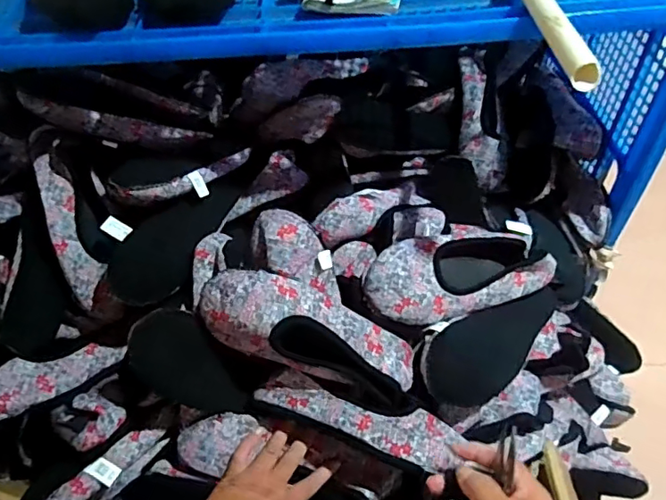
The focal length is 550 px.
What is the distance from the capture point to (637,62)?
0.75 m

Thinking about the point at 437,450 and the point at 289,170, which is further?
the point at 289,170

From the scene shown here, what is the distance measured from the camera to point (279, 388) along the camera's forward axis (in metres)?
0.63

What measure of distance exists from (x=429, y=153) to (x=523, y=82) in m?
0.20

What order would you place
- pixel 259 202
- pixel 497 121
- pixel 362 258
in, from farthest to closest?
pixel 497 121, pixel 259 202, pixel 362 258

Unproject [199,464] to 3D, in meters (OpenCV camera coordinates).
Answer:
(-0.148, 0.239, 0.607)

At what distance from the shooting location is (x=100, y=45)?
1.959 ft

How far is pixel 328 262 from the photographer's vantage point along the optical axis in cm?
63.6

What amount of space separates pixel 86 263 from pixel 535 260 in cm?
56.1

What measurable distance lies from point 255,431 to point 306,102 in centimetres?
46.9

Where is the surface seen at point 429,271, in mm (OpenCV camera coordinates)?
(115, 26, 649)

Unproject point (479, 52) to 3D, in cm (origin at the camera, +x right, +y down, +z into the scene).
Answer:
(24.5, -33.0, 91.1)

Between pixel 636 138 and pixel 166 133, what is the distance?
0.66m

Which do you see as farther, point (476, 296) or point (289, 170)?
point (289, 170)

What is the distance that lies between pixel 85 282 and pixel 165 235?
0.11m

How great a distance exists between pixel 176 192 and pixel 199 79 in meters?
0.33

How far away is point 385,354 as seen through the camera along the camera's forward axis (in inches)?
24.38

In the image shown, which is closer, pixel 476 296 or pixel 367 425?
pixel 367 425

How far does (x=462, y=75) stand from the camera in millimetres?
909

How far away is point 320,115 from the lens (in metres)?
0.83

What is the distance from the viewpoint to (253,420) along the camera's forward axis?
0.64 m

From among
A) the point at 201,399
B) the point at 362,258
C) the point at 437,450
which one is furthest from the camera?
the point at 362,258

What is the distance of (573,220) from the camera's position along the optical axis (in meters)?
0.85
